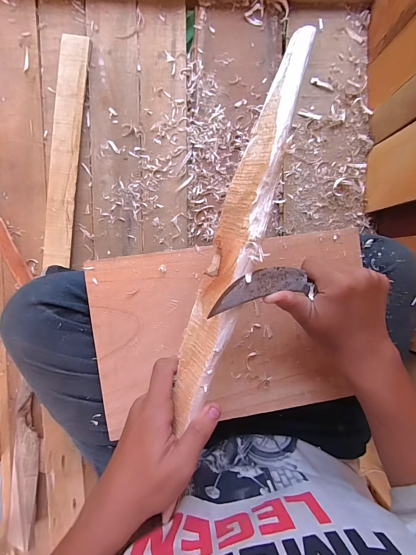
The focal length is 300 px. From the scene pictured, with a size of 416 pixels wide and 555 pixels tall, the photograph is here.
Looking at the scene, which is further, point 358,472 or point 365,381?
point 358,472

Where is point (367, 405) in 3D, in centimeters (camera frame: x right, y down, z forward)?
(15.5, 12.4, 29.5)

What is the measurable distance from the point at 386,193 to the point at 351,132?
144mm

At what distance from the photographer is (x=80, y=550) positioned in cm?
24.7

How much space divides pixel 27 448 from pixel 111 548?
0.443 metres

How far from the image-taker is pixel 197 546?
0.884 ft

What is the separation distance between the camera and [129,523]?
9.45 inches

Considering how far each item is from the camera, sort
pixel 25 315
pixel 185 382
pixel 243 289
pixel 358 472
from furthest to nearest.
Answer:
pixel 358 472 > pixel 25 315 > pixel 185 382 > pixel 243 289

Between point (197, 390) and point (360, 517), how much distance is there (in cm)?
19.0

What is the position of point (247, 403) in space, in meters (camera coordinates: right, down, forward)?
(0.047, 0.149, 0.358)

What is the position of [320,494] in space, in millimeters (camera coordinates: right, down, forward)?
(112, 217, 305)

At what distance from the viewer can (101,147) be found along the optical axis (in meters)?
0.561

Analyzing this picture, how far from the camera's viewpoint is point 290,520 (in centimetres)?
27.1

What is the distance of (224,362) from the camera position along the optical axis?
356 mm

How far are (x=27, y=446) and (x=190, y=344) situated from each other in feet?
1.677

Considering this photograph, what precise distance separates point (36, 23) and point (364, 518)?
0.852 metres

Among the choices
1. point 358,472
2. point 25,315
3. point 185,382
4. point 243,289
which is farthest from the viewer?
point 358,472

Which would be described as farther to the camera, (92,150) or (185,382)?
(92,150)

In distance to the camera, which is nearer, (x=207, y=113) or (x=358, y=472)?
(x=358, y=472)

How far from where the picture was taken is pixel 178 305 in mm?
354

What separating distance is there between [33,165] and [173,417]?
53.2cm

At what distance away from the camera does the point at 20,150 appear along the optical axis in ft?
1.837

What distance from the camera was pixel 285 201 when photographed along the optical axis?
1.880 ft
